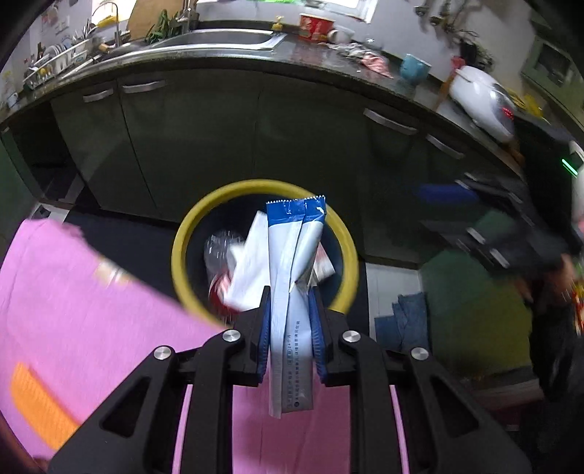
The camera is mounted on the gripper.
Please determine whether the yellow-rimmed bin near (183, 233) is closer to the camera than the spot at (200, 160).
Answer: Yes
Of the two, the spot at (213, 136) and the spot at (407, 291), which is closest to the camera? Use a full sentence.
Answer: Between the spot at (213, 136) and the spot at (407, 291), the one more in the foreground is the spot at (213, 136).
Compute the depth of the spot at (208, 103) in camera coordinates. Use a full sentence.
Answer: As far as I can tell, the spot at (208, 103) is 43.8 cm from the camera.
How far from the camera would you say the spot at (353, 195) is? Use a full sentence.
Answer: The camera depth at the spot at (353, 195) is 67.8 cm.
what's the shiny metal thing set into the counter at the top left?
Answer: it's a kitchen sink.
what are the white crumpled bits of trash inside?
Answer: the round bin with the yellow rim
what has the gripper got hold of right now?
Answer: a long blue and white wrapper
